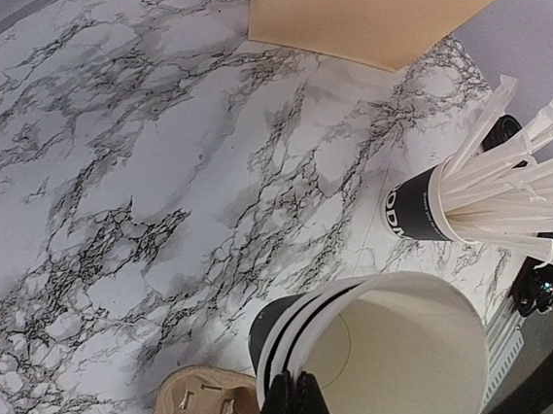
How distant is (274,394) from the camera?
0.077 m

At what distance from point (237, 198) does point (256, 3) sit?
22.5cm

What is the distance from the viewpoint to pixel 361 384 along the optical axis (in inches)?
5.61

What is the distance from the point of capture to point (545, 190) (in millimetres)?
223

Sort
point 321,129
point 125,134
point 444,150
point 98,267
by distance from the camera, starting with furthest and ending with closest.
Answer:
1. point 444,150
2. point 321,129
3. point 125,134
4. point 98,267

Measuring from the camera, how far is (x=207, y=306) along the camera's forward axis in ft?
0.965

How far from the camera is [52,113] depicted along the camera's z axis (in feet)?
0.897

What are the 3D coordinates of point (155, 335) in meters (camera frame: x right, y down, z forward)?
(-0.113, 0.118, 0.275)

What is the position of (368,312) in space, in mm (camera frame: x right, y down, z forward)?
(45, 51, 150)

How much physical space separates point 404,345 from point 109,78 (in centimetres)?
34.8

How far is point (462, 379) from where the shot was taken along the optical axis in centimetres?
11.1

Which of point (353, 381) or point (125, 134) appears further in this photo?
point (125, 134)

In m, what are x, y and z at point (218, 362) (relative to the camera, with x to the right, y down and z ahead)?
(-0.057, 0.149, 0.288)

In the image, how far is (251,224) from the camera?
0.320 m

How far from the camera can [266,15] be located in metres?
0.308

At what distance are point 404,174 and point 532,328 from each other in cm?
40.9

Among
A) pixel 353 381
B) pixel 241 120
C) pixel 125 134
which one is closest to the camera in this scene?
pixel 353 381

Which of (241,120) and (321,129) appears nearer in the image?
(241,120)

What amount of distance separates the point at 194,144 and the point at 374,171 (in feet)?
0.676

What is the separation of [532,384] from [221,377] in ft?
0.754

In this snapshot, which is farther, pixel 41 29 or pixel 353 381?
pixel 41 29

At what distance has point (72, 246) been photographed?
10.40 inches

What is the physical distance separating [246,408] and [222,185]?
0.707ft
